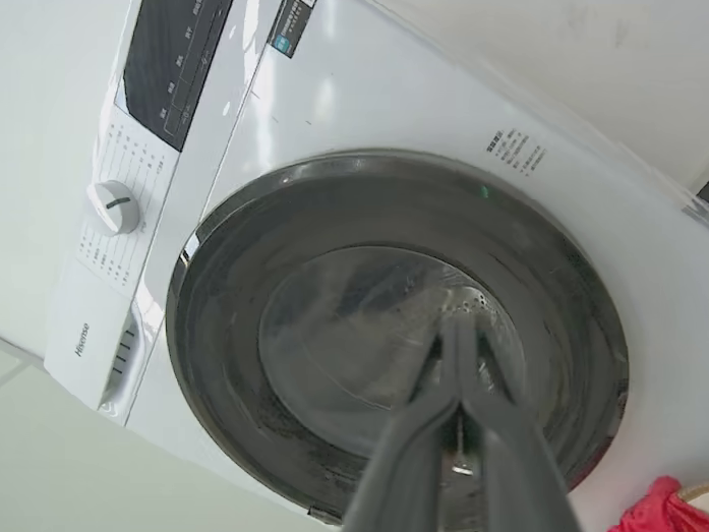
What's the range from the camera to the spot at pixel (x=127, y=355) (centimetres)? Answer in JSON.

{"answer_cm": 66.3}

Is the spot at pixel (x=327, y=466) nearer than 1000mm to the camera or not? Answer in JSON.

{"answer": true}

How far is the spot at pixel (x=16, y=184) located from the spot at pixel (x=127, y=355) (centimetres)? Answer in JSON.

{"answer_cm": 91.4}

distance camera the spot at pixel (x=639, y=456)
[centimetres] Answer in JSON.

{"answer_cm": 52.7}

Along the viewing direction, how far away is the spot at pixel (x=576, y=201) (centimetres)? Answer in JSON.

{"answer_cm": 43.1}

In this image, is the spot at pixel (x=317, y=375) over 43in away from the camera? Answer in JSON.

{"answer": false}

